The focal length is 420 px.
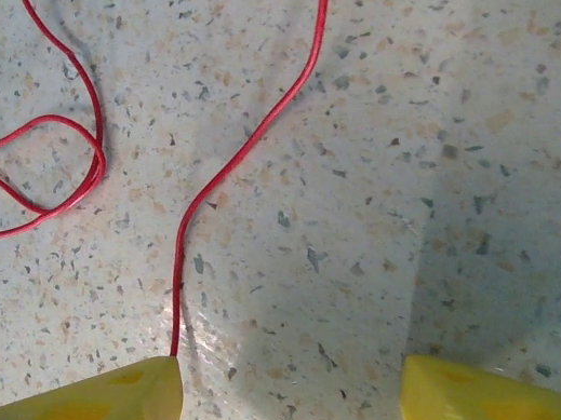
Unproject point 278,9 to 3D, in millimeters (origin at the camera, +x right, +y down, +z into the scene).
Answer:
(-1, -49, 105)

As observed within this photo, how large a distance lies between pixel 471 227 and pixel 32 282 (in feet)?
0.42

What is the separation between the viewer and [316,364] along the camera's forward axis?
0.10 meters

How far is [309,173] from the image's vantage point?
101 mm

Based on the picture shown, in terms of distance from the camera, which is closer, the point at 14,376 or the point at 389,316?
the point at 389,316

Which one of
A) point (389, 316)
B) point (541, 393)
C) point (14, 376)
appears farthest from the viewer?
point (14, 376)

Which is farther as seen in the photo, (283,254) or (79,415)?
(283,254)

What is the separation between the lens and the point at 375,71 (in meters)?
0.10

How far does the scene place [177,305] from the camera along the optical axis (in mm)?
114

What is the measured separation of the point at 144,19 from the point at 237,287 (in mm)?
79

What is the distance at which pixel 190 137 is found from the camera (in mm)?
113

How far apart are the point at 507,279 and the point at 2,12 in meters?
0.17

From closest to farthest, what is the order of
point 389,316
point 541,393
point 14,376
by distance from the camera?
point 541,393, point 389,316, point 14,376

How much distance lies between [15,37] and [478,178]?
5.69 inches

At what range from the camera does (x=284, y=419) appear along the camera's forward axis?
0.339ft

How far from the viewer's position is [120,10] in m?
0.12

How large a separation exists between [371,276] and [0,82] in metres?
0.13

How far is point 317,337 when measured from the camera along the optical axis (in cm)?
10.0

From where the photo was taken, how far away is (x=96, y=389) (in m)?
0.07

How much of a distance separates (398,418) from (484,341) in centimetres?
2.6

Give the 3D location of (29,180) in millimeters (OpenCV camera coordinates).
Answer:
(-80, -9, 134)

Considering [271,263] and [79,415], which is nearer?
[79,415]

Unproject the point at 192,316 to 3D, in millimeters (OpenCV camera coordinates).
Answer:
(-23, 29, 113)
